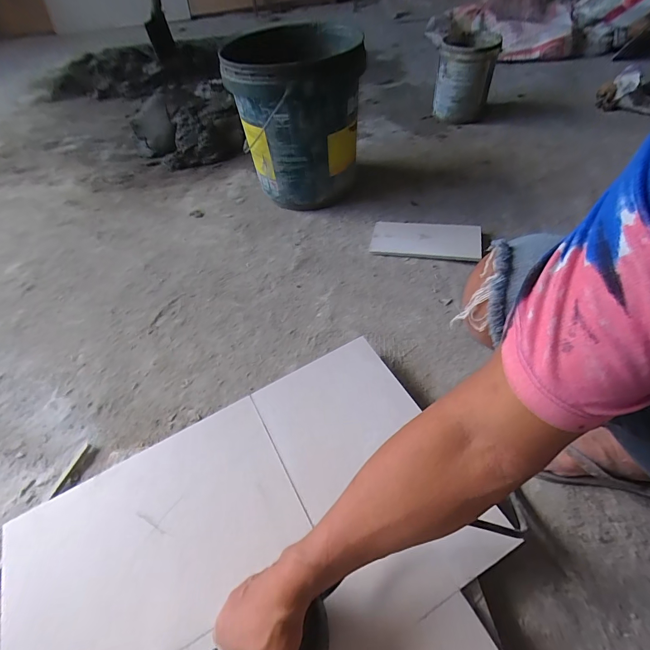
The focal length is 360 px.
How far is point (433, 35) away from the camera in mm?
1553

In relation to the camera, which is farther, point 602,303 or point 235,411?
point 235,411

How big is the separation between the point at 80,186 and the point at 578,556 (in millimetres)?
1391

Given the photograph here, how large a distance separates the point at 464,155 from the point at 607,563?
3.106 ft

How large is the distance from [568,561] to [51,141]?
5.773 feet

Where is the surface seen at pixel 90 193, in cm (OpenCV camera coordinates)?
(-66.7, -37.5, 101.8)

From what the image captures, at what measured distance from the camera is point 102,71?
1.383 meters

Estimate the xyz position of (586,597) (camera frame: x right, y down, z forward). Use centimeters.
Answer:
(31.3, 32.7, 42.8)

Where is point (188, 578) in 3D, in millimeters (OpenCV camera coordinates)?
(-169, 314, 443)

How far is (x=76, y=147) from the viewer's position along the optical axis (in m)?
1.187

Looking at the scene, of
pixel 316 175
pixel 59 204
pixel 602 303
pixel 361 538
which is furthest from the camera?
pixel 59 204

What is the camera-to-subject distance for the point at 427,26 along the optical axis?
1.545 m

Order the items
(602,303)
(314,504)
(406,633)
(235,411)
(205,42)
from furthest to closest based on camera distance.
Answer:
(205,42)
(235,411)
(314,504)
(406,633)
(602,303)

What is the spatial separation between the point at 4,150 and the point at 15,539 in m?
1.357

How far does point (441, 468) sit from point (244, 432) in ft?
1.091

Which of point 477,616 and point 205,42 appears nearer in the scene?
point 477,616

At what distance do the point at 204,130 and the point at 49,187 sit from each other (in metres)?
0.492

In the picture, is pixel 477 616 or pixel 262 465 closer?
pixel 477 616

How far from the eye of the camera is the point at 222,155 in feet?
3.558

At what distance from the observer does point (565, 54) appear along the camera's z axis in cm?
129.0

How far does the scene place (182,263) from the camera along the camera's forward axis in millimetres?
825

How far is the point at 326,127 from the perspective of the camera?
30.23 inches

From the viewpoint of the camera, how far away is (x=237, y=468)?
19.92 inches
